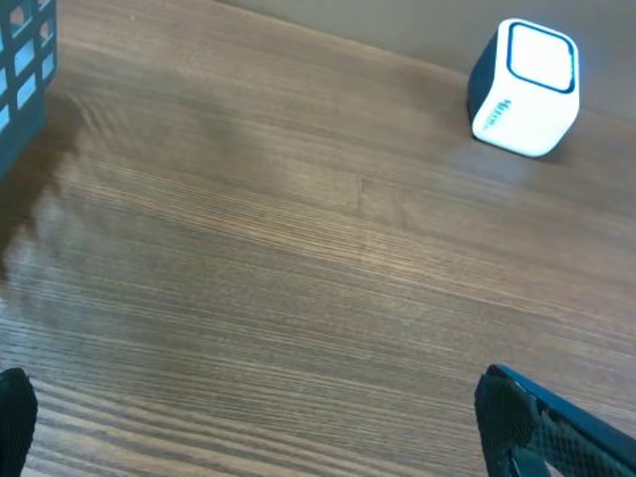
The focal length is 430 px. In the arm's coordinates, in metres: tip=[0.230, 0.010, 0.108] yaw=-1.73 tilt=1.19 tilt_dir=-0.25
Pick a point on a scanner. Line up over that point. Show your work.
Scanner: pixel (524, 90)
Spot straight below the gripper: below the picture
Offset right in the picture ≈ 0.278 m
Offset up in the picture ≈ 0.348 m
Picture right, in the arm's axes = (cos(yaw), sin(yaw)) = (cos(-1.73), sin(-1.73)) = (-0.159, -0.987)
Picture up, in the arm's axes = (-sin(yaw), cos(yaw)) = (0.987, -0.159)
Move = offset right * picture right + offset up * picture up = 0.278 * (-0.159, -0.987) + 0.348 * (0.987, -0.159) = (0.299, -0.330) m
New position = tip + move = (0.230, 0.010) + (0.299, -0.330) = (0.529, -0.320) m
Length of the move = sqrt(0.299^2 + (-0.330)^2) = 0.445 m
Lined up already (within 0.02 m)? 0.445 >= 0.02, so no
